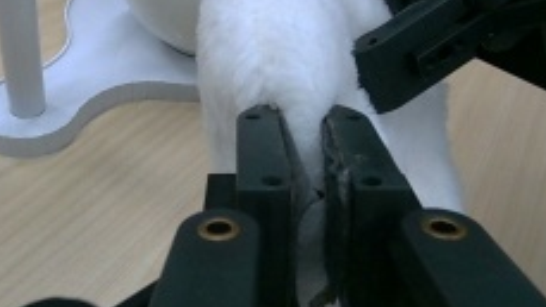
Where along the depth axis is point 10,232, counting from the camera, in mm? Around 253 mm.
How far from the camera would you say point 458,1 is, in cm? Around 14.7 cm.
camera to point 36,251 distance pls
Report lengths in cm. Around 24.9 cm.
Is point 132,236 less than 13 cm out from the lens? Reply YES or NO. NO.
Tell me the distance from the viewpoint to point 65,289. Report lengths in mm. Around 240 mm.
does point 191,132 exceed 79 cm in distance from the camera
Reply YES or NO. NO.
